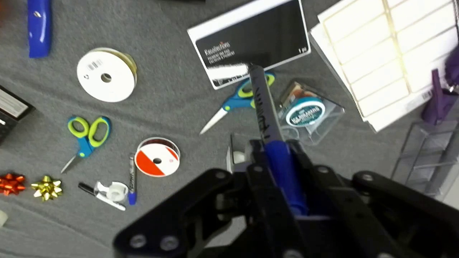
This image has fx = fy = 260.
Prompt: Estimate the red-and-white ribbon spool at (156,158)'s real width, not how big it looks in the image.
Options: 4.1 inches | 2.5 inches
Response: 4.1 inches

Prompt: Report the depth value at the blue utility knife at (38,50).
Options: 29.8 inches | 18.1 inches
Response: 18.1 inches

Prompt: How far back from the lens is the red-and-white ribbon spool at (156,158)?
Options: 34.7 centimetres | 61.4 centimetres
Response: 61.4 centimetres

